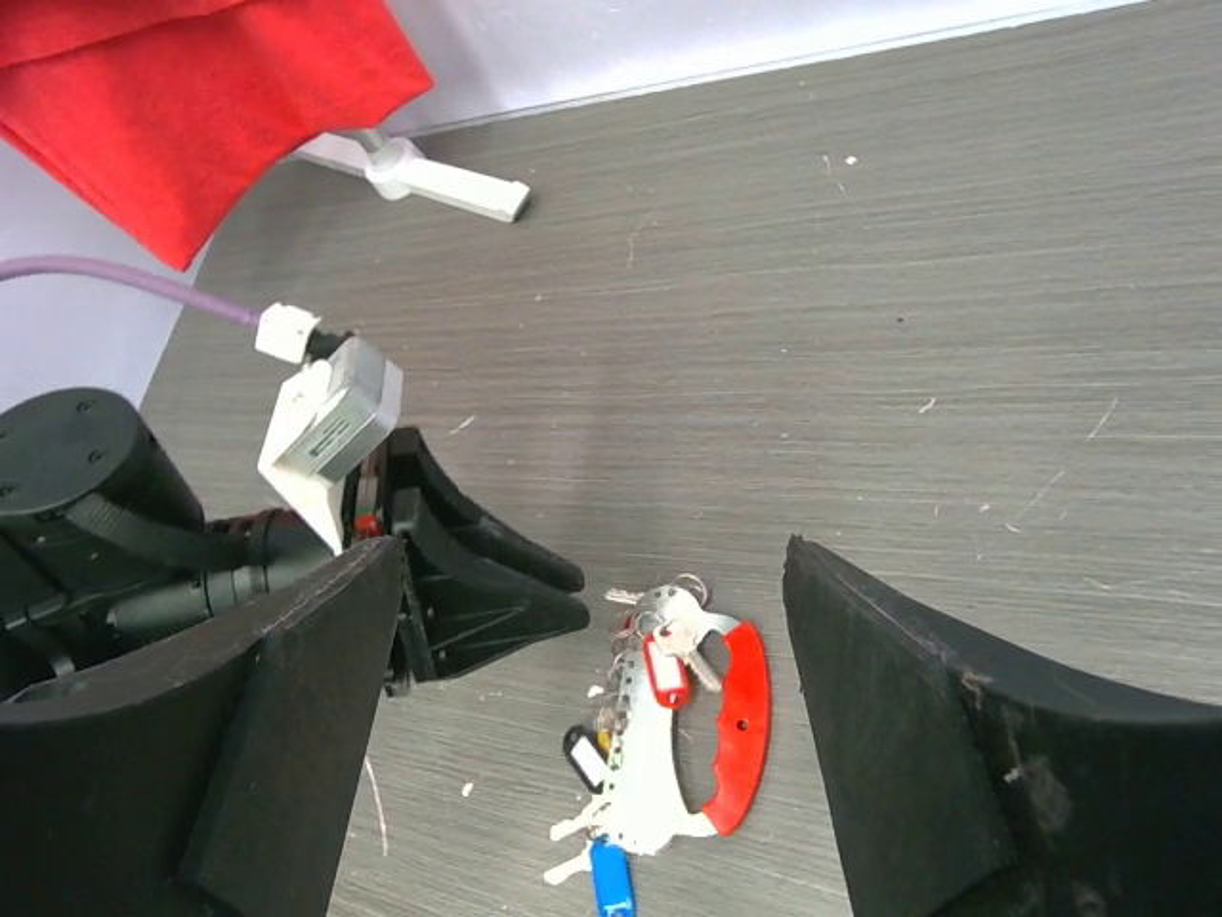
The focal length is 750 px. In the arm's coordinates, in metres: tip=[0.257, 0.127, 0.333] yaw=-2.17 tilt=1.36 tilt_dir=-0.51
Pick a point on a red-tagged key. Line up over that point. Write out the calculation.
Red-tagged key: at (669, 673)
Where the gripper would land: (824, 740)
Offset right in the image ≈ -0.083 m
Offset up in the image ≈ 0.040 m
Image right, in the arm's axes = (cos(yaw), sin(yaw)) = (cos(-2.17), sin(-2.17)) = (-0.564, -0.826)
Image up, in the arm's axes = (-sin(yaw), cos(yaw)) = (0.826, -0.564)
Move = offset right * image right + offset up * image up = -0.083 * (-0.564, -0.826) + 0.040 * (0.826, -0.564) = (0.080, 0.046) m
Goal = tip + move = (0.257, 0.127) + (0.080, 0.046) = (0.337, 0.173) m
Distance to move = sqrt(0.080^2 + 0.046^2) = 0.092 m
Lined up to begin with (within 0.02 m)? 0.092 >= 0.02, so no
